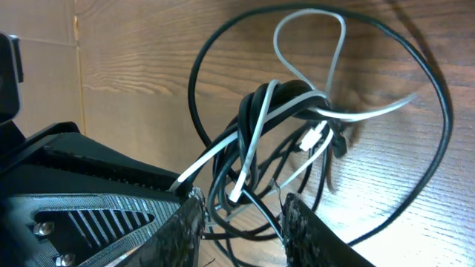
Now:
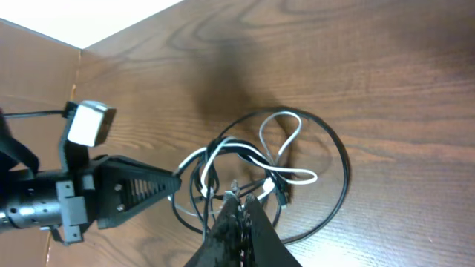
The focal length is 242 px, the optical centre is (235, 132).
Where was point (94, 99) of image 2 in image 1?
[97, 31]
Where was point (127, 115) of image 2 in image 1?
[134, 50]
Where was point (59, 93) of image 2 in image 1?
[60, 27]
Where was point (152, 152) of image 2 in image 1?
[170, 99]
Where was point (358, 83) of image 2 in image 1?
out of view
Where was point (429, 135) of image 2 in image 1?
out of view
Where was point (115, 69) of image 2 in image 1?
out of view
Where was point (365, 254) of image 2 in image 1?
out of view
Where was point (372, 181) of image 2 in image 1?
out of view
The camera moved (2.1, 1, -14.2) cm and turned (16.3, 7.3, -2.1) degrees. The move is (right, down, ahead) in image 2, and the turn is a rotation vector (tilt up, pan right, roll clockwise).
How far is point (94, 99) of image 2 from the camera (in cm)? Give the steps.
Same point in image 1: (97, 31)
Lens distortion: small
With the camera's turn undone = (97, 31) rotated by (-16.3, -7.3, 2.1) degrees = (69, 95)
Parallax in x = 69 - 94 = -25 px
Pixels from centre = 69 - 235 = -166 px
Depth = (focal length * move right - pixels from centre * move ahead) / parallax = (242 * 2.1 - (-166) * (-14.2)) / (-25) = (508.2 - 2357.2) / (-25) = -1849 / (-25) = 74.0 cm
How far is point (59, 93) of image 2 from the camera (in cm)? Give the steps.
Same point in image 1: (60, 27)
Lens distortion: small
With the camera's turn undone = (60, 27) rotated by (-16.3, -7.3, 2.1) degrees = (29, 88)
Parallax in x = 29 - 59 = -30 px
Pixels from centre = 29 - 235 = -206 px
Depth = (focal length * move right - pixels from centre * move ahead) / parallax = (242 * 2.1 - (-206) * (-14.2)) / (-30) = (508.2 - 2925.2) / (-30) = -2417 / (-30) = 80.6 cm
